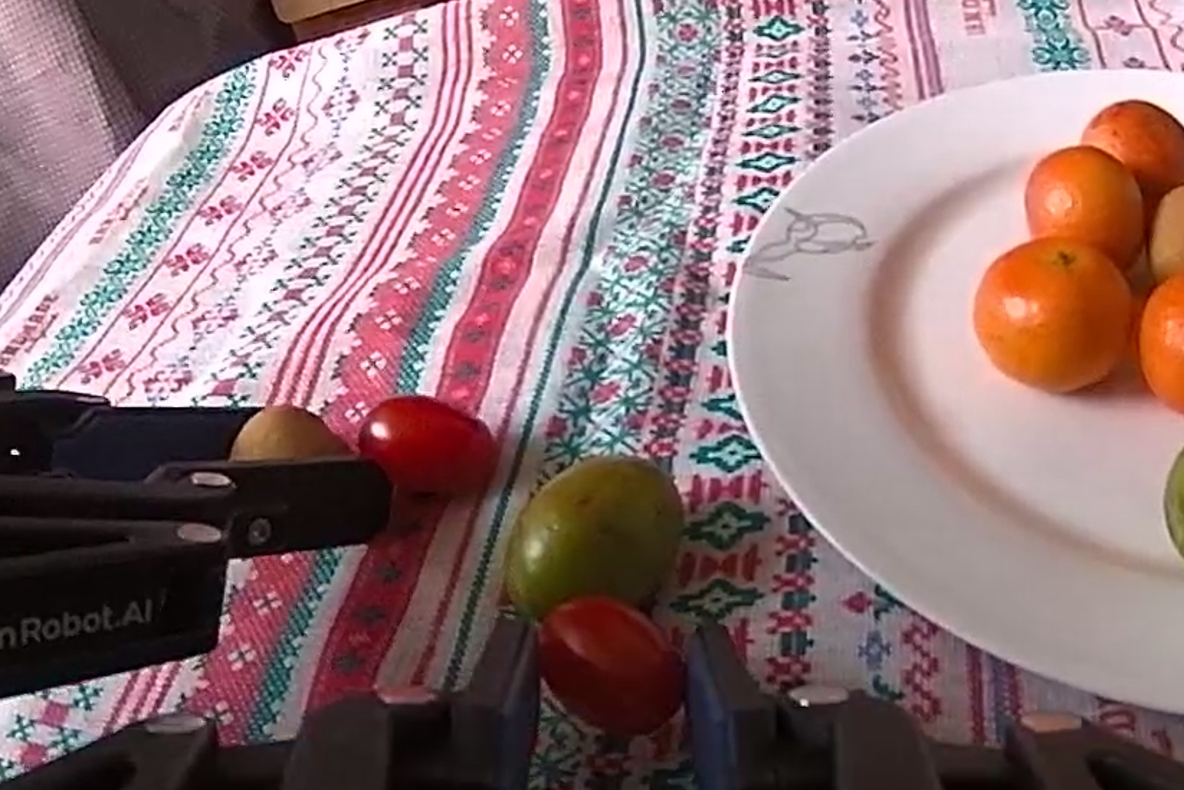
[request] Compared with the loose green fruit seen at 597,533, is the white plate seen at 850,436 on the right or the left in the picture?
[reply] right
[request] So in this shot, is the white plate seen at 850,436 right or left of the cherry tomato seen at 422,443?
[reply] right
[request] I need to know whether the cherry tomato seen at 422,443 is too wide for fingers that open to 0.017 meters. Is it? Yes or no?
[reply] yes
